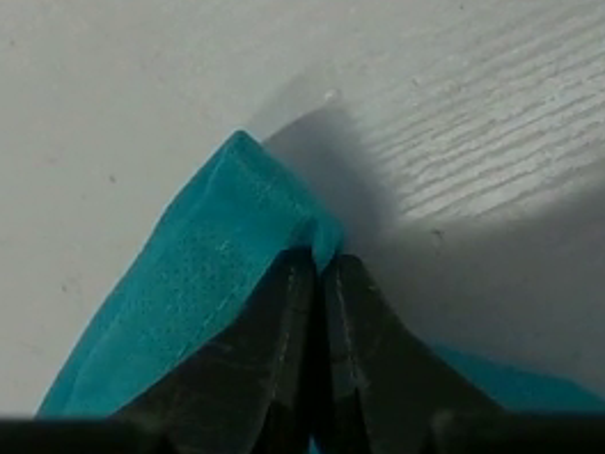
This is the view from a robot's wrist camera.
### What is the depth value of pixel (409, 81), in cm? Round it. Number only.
14

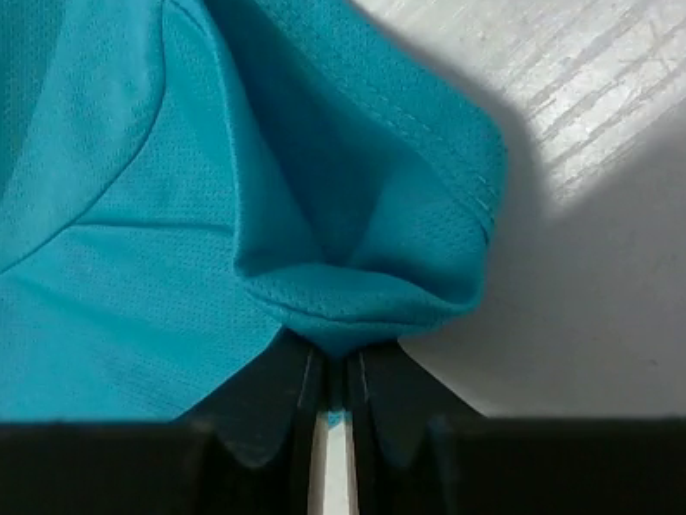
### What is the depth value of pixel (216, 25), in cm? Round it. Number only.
13

